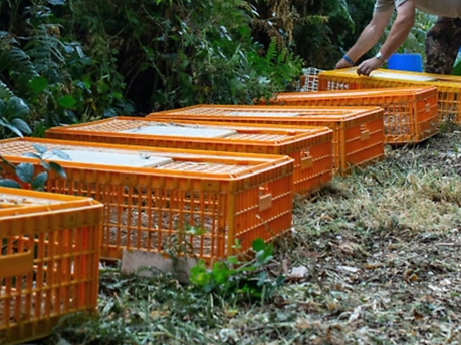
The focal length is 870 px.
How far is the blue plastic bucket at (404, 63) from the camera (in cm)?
757.8
